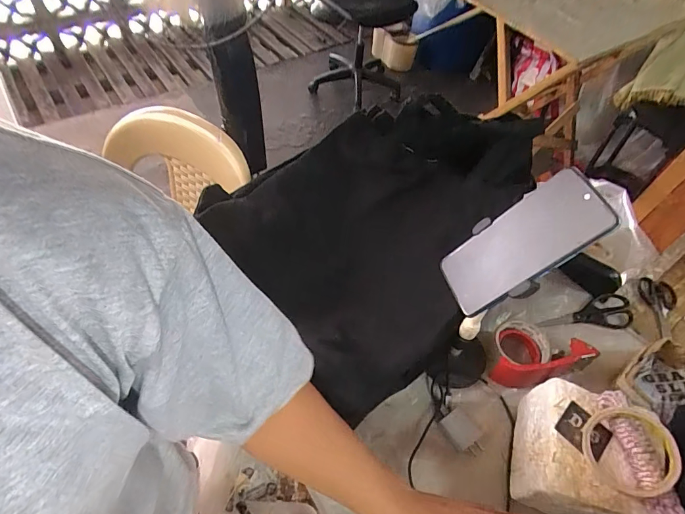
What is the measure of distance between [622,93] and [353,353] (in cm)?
225.4

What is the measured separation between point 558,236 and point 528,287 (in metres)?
0.056

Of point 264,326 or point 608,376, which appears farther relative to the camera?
point 608,376

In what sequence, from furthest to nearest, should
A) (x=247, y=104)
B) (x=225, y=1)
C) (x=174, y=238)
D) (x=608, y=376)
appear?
(x=247, y=104)
(x=608, y=376)
(x=225, y=1)
(x=174, y=238)

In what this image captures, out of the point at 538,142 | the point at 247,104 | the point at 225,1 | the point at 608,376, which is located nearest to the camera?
the point at 225,1

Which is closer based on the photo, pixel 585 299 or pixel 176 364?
pixel 176 364

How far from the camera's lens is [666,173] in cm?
156.0

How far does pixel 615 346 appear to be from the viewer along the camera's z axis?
683 mm

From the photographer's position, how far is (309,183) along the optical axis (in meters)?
0.617

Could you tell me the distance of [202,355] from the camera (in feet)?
0.873

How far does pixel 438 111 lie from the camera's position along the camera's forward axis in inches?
34.55

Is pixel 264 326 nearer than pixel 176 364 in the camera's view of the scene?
No

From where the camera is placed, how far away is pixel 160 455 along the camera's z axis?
17.67 inches

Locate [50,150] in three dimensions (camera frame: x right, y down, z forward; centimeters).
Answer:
(-13.4, -4.9, 18.0)

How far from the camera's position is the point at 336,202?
0.610m

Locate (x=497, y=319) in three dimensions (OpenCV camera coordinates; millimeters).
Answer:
(278, 112, 705)

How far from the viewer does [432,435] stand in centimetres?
58.3

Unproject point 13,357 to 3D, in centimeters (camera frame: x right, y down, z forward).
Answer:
(-13.4, 4.1, 16.0)

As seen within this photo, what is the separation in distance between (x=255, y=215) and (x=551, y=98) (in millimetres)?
2210

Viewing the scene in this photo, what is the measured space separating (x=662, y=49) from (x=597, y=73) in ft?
0.888

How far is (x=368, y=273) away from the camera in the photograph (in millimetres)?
639

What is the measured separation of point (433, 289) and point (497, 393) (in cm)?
19.3

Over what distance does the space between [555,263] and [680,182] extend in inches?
65.49
